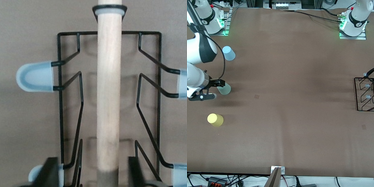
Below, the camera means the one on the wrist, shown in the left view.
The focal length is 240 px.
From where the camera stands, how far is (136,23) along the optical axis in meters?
0.295

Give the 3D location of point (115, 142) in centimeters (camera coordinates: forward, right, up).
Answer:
(14.8, 1.4, -3.0)

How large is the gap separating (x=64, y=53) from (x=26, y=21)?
0.064m

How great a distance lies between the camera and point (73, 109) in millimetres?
321

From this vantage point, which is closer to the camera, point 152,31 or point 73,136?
point 152,31

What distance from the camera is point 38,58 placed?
312 mm

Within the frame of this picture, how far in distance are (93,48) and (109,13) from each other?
0.179m

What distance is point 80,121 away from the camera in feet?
1.055

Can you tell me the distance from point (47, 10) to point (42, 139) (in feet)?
0.565

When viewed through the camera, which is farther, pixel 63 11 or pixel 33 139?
pixel 33 139

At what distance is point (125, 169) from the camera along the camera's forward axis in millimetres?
330

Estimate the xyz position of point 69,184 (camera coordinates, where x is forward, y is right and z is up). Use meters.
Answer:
(0.339, -0.033, -0.126)

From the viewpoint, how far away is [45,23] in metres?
0.304

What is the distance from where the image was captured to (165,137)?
31.7 centimetres

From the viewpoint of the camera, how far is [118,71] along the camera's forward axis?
0.139 metres

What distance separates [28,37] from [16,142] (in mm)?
144

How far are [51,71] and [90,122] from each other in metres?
0.169

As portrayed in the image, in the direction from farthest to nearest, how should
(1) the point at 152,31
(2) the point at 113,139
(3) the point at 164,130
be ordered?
(3) the point at 164,130
(1) the point at 152,31
(2) the point at 113,139

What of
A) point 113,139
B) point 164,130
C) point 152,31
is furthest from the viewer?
point 164,130

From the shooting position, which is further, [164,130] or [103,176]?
[164,130]

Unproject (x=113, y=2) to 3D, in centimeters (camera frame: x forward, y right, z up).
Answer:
(12.5, 1.1, 4.9)

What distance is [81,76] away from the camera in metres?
0.311

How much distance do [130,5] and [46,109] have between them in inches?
6.88
